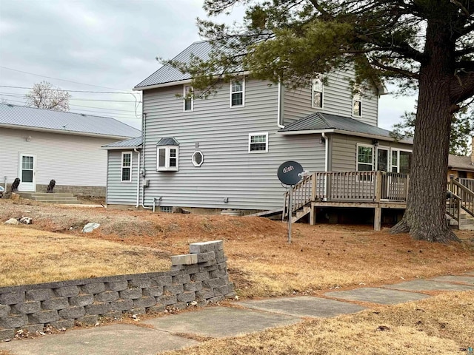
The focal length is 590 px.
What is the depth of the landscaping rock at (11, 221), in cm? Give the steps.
Edge pixels: (4, 222), (18, 223)
True size ≈ 34.1 cm
Size in the image = √((18 - 4)² + (223 - 222)²) = 14 px
Distance = focal length × true size / size in the image = 590 × 34.1 / 14 = 1437.1 cm
